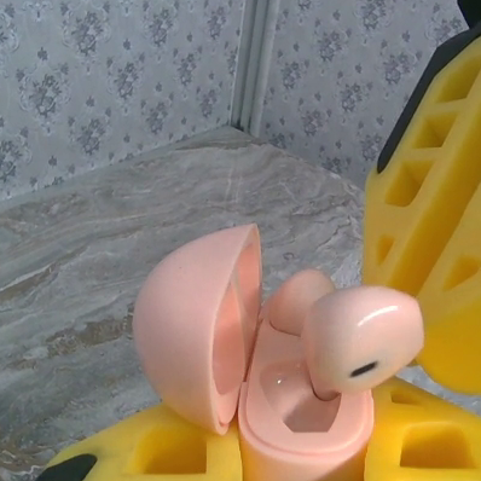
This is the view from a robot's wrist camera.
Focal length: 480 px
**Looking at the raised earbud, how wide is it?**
roughly 0.6in

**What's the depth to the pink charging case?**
Roughly 2.7in from the viewpoint.

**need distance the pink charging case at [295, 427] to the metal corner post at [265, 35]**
About 31.7in.

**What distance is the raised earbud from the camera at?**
Roughly 2.4in from the viewpoint.

